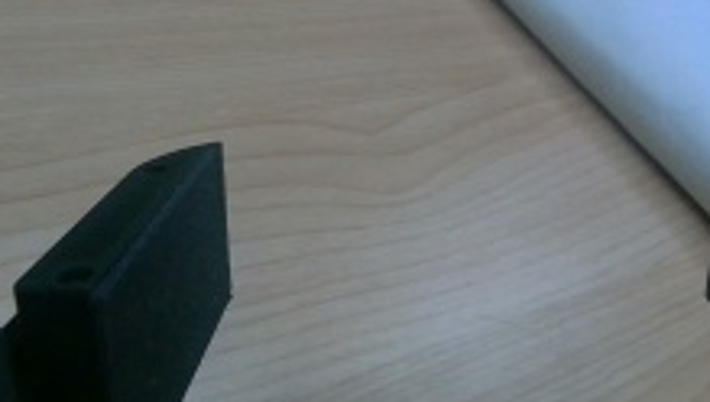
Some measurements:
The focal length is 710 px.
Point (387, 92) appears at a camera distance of 235mm.
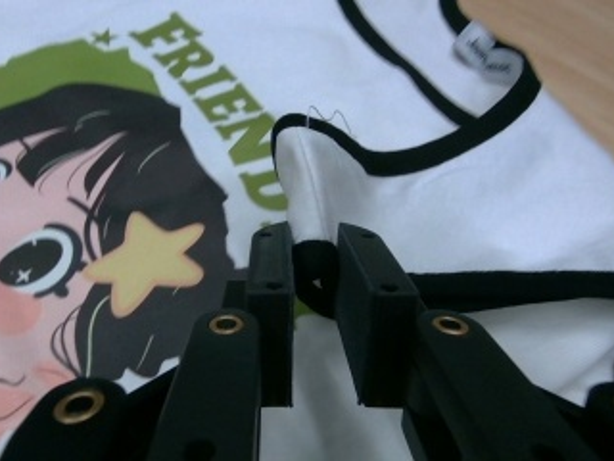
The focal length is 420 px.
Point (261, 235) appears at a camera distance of 100mm.
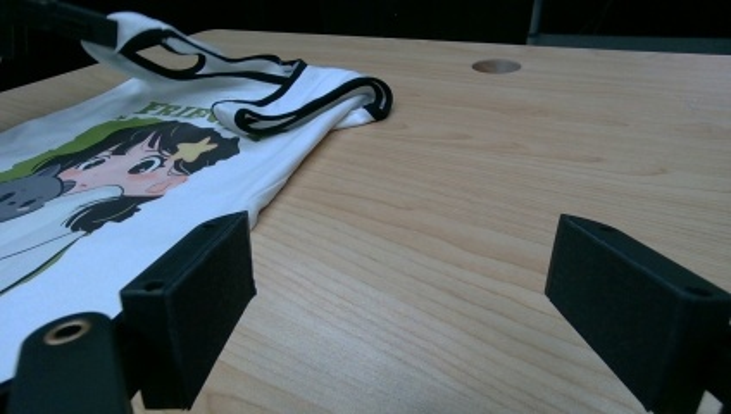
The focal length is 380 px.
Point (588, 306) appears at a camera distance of 85mm.
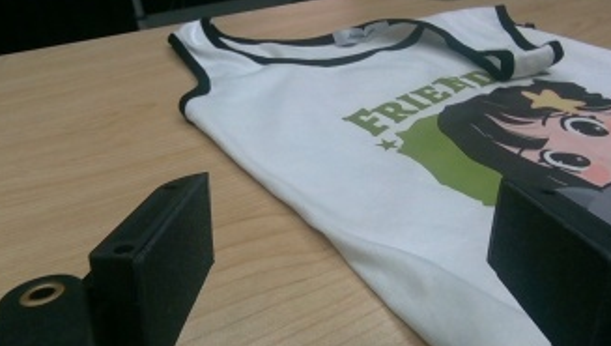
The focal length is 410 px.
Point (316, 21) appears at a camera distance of 447mm.
